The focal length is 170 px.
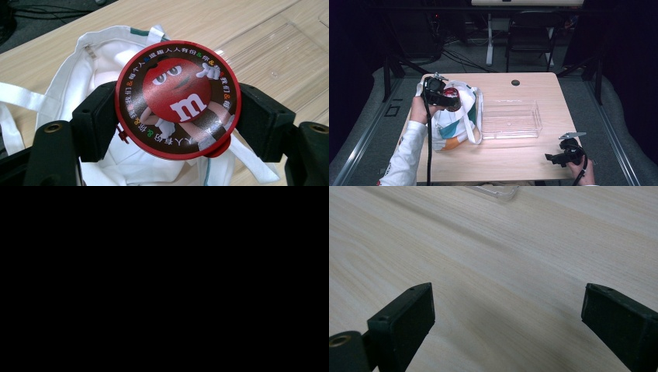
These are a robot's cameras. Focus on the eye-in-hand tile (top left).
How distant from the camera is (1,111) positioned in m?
0.30

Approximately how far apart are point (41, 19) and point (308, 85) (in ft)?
5.41

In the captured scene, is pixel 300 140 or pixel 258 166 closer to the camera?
pixel 300 140

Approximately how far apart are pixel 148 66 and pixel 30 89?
1.179 feet

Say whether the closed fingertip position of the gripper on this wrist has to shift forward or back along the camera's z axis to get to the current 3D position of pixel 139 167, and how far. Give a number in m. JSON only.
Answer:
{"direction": "forward", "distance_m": 0.152}

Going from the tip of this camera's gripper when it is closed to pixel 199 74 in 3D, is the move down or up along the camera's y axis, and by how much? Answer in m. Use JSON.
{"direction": "up", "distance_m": 0.018}

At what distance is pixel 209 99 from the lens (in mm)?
89

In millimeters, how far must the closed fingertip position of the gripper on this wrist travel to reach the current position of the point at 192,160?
158

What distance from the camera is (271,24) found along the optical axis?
36.9 cm

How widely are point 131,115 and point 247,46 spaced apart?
13.52 inches

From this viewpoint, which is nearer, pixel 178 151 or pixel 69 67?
pixel 178 151

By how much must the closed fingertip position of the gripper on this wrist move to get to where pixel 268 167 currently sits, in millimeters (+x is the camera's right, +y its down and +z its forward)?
(118, 85, 92)

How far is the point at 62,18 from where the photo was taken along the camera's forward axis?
50.52 inches

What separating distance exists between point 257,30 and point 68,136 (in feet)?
1.36

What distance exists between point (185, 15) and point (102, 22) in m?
0.19

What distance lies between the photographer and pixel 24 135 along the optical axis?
0.31m

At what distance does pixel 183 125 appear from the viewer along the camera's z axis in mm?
84

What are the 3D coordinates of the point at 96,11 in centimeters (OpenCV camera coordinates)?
(-16.4, -19.6, 40.3)

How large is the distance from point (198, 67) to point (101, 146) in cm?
6.3

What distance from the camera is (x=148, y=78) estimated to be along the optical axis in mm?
92

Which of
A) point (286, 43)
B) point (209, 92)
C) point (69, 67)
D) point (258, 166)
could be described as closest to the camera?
point (209, 92)

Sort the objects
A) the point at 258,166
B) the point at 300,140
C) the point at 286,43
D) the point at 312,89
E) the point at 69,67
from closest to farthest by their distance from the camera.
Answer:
the point at 300,140 → the point at 258,166 → the point at 69,67 → the point at 312,89 → the point at 286,43

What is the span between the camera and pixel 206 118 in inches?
3.36

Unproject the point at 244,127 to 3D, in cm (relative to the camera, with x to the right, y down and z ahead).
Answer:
(4.3, 1.9, 9.0)

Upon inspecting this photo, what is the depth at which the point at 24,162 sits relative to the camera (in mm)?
63

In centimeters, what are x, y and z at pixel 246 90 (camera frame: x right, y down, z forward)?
(4.5, -0.2, 9.2)

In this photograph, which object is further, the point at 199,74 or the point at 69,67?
the point at 69,67
